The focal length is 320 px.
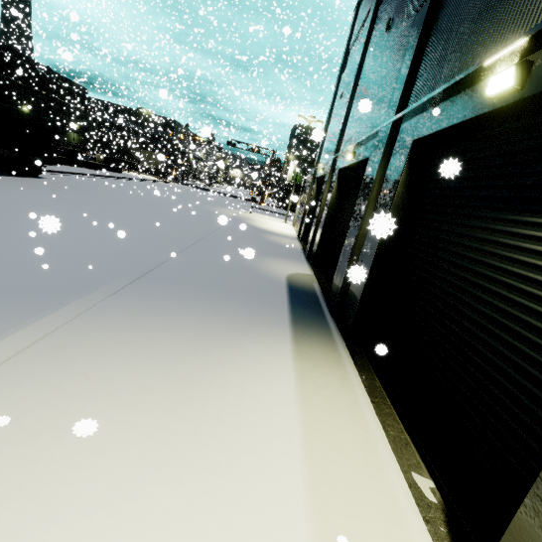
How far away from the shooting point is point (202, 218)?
2274cm

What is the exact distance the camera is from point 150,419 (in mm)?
3583

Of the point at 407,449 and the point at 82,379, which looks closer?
the point at 82,379

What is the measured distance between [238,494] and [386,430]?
8.53 ft

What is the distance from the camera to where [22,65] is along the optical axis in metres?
40.1

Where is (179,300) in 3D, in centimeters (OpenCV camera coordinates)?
(-203, 67, 710)

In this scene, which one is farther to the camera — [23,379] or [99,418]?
[23,379]

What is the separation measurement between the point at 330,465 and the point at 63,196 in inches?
789

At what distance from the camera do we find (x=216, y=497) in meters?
2.86

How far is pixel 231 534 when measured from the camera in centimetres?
256

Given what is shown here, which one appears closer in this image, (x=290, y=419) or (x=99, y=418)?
(x=99, y=418)

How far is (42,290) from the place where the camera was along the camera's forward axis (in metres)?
6.67

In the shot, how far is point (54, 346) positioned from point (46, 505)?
2.49m

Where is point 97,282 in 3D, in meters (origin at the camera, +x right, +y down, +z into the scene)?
(-4.13, 0.30, 7.73)

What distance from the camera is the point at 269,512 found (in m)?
2.81

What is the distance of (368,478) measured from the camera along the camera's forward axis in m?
3.43

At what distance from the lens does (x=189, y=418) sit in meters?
3.73

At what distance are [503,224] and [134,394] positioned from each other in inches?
194

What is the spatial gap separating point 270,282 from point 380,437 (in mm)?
6528

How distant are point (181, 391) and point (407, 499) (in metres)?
2.93

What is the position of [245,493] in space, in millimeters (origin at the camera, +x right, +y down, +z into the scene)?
(-238, 2136, 2948)

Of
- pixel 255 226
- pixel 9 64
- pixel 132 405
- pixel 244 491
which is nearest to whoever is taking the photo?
pixel 244 491

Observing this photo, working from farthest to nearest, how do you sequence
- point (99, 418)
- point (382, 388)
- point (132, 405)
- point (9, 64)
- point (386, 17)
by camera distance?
1. point (9, 64)
2. point (386, 17)
3. point (382, 388)
4. point (132, 405)
5. point (99, 418)
